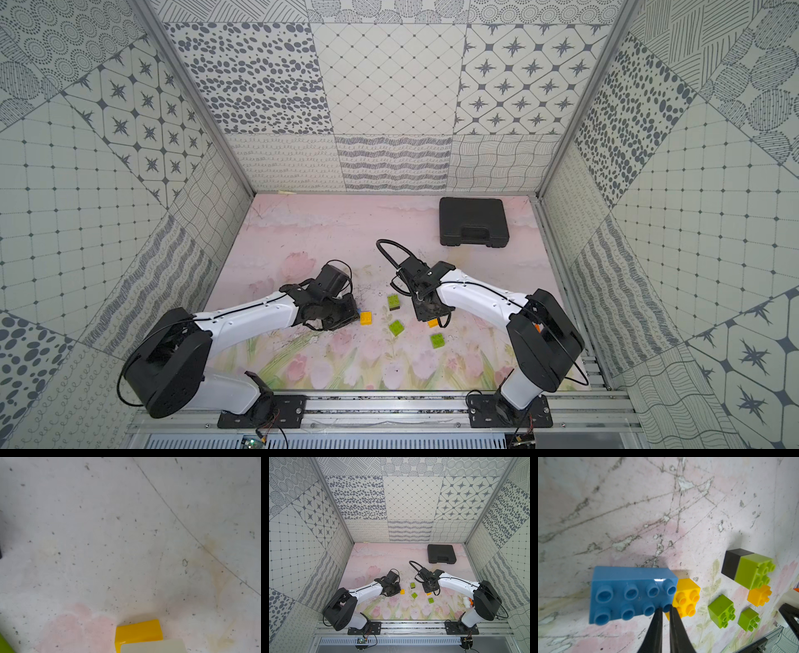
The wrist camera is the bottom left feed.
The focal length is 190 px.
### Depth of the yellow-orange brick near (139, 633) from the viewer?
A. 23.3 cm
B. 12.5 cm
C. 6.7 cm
B

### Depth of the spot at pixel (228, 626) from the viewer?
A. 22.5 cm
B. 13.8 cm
B

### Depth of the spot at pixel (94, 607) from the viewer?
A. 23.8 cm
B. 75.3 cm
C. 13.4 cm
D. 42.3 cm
C

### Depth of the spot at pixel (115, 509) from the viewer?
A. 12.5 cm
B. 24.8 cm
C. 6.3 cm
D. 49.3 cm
A

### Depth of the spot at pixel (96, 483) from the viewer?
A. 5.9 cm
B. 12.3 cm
B

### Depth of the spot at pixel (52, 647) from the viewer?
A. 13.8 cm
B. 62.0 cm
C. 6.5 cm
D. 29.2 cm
A

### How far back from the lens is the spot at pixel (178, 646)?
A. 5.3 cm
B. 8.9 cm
B

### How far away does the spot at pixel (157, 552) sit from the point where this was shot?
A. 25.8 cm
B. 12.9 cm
B

